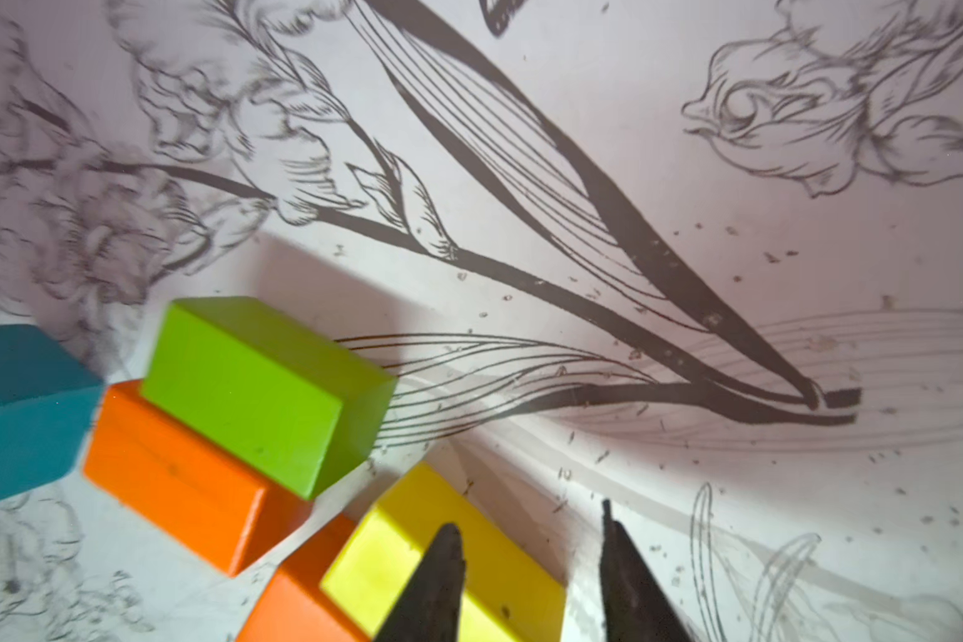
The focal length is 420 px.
Query: The arm nudges the yellow block at (511,608) directly toward the orange block at (194,491). In which image direction does the yellow block at (511,608) move, left or right?
Result: left
Query: If the image were spun half a turn in its own plane, would the orange block at (194,491) lie to the right or left of the yellow block at (511,608)?
Result: right
Query: Cropping slivers off the image's lower edge, which object is lost sooner, the yellow block at (511,608) or the orange block at (194,491)?
Result: the yellow block
Query: If a printer prints this photo starting from its top edge, which of the orange block at (194,491) or the yellow block at (511,608) gets printed first?
Result: the orange block
